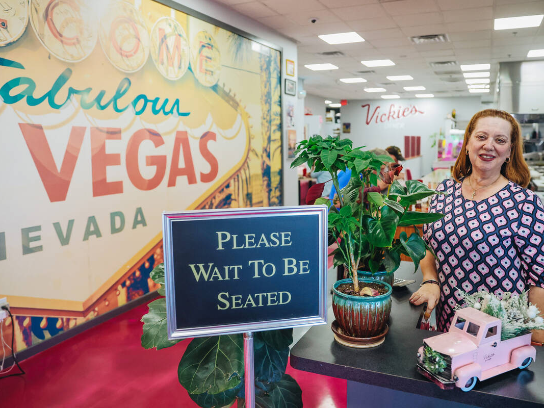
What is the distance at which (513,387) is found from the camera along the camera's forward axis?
103 cm

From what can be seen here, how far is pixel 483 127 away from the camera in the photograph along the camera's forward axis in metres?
1.68

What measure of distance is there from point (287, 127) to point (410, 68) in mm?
4673

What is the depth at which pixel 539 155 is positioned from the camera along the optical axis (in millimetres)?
10347

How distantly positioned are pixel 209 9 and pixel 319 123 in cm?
1085

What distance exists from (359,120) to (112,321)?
15072 millimetres

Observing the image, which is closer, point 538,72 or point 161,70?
point 161,70

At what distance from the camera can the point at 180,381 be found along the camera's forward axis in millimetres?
1174

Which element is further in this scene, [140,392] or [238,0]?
[238,0]

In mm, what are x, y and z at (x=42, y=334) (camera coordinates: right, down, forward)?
(-1733, 988, 3167)

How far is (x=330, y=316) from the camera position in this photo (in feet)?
4.86

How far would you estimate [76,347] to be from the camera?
10.5ft

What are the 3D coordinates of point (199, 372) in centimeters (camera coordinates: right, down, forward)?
(-20, 47, 117)

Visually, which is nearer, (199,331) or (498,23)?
(199,331)

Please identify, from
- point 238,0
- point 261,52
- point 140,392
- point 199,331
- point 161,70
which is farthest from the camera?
point 261,52

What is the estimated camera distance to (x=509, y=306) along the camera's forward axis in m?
1.13

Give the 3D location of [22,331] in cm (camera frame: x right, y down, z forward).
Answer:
(-180, 92, 301)

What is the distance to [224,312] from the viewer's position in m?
1.06

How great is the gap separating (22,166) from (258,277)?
2.60 m

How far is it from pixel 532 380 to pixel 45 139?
324 centimetres

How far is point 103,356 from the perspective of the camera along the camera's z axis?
3.08m

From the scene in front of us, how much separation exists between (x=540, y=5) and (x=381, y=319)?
5.82m

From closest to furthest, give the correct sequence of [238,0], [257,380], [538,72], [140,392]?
1. [257,380]
2. [140,392]
3. [238,0]
4. [538,72]
